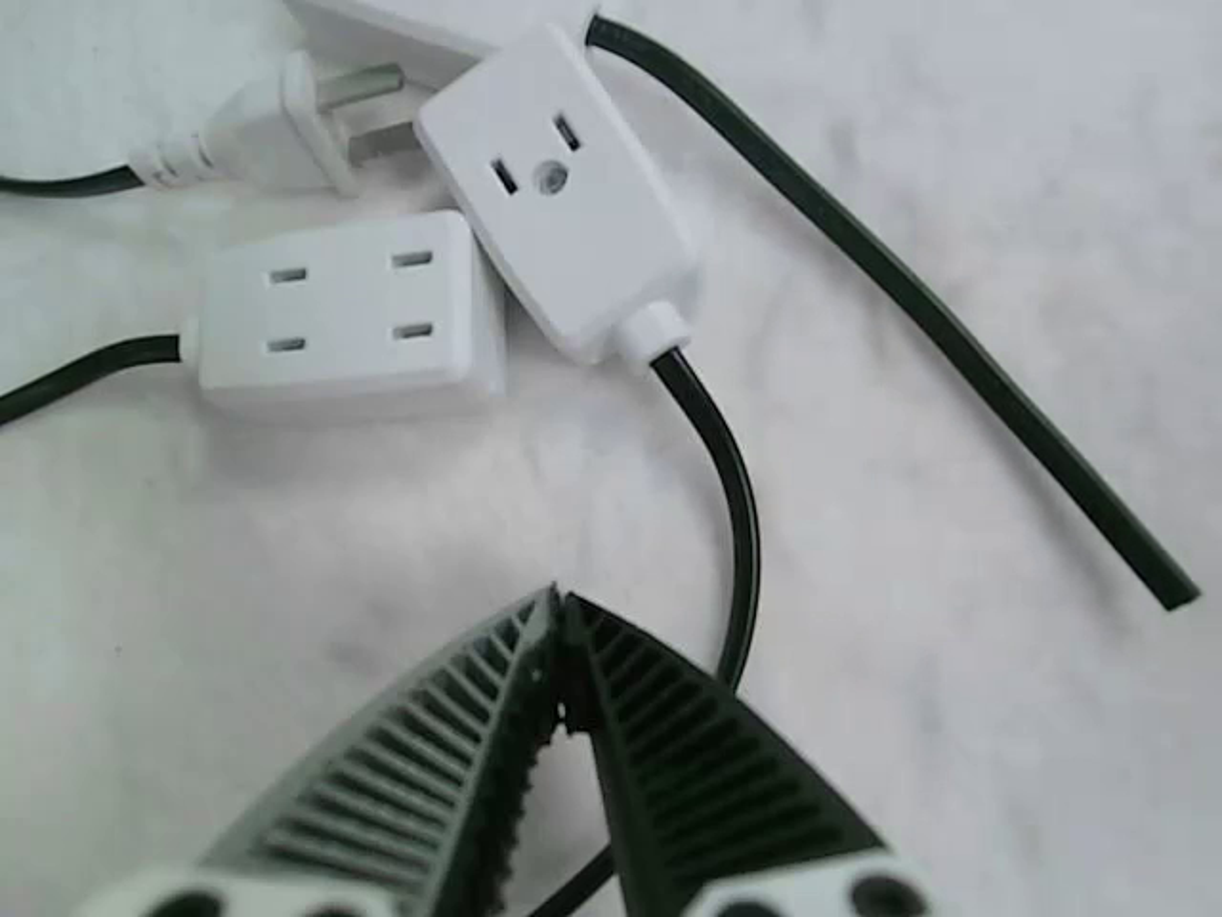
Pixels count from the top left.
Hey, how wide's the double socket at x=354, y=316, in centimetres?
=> Approx. 3.0 cm.
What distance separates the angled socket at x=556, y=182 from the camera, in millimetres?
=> Approx. 137 mm.
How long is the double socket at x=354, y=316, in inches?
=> Approx. 2.0 in.
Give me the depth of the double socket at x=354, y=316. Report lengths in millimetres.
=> Approx. 137 mm.
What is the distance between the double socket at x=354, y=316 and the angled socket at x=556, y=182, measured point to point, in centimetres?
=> Approx. 3.8 cm.
